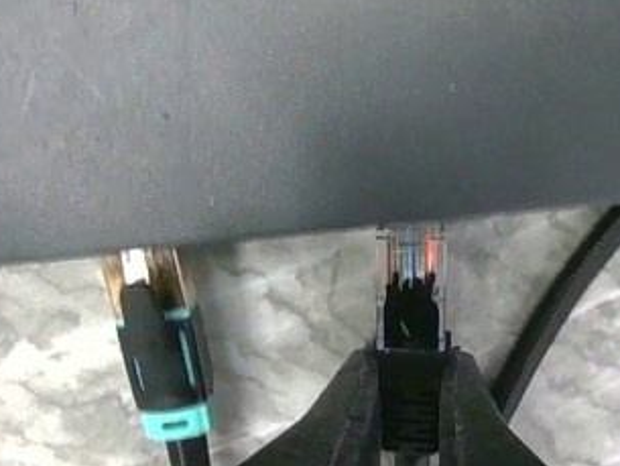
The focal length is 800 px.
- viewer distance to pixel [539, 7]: 10.8 cm
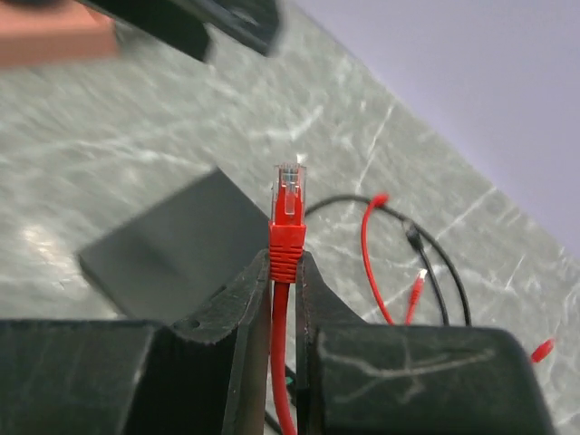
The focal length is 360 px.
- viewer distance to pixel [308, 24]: 65.8 cm
